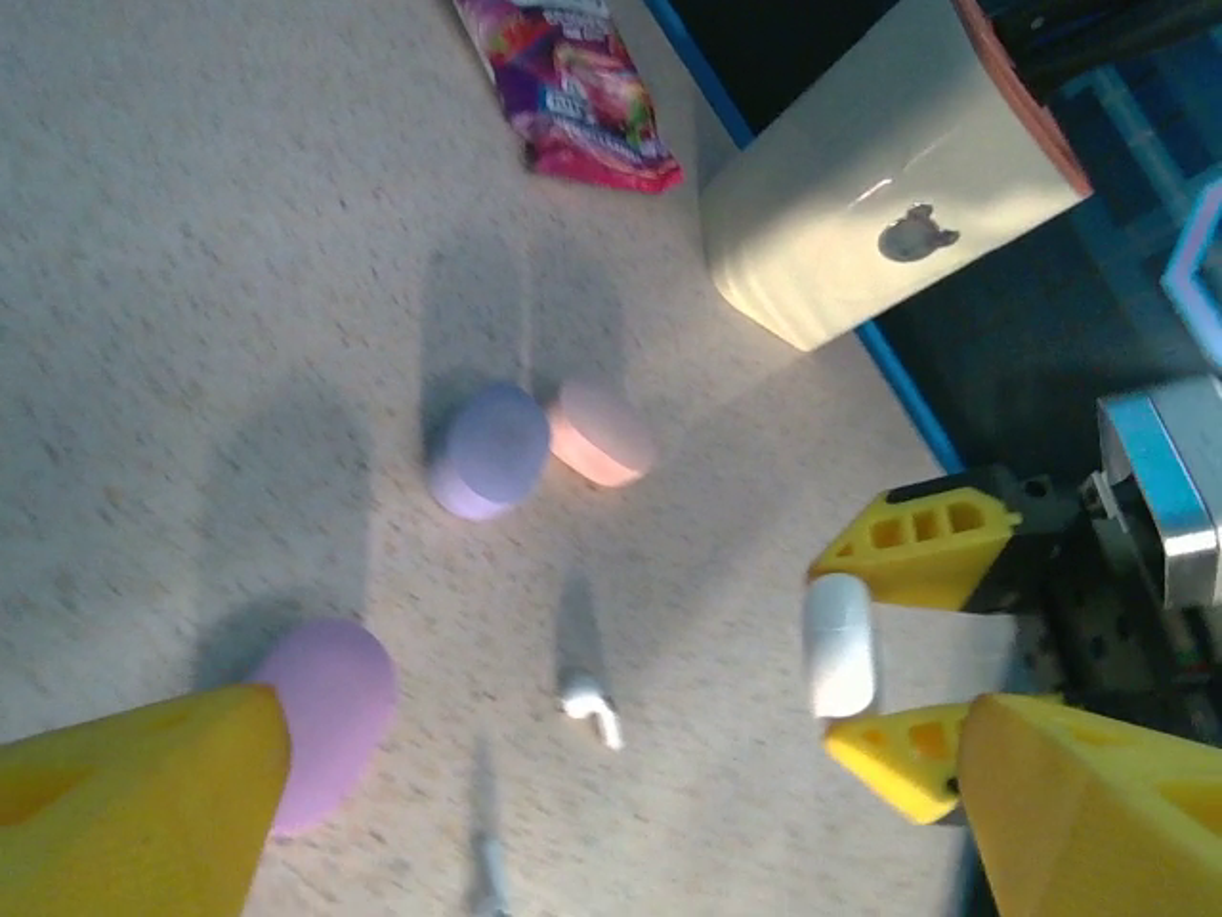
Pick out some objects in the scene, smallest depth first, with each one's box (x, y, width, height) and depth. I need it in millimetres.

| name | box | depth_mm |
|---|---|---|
| pink round object | [248, 619, 149, 216] | 210 |
| small white plastic piece | [804, 573, 74, 145] | 213 |
| small white plastic piece | [559, 671, 65, 80] | 283 |
| purple round object | [430, 384, 120, 138] | 285 |
| pink round object | [550, 380, 107, 107] | 331 |
| purple candy packet | [454, 0, 230, 193] | 426 |

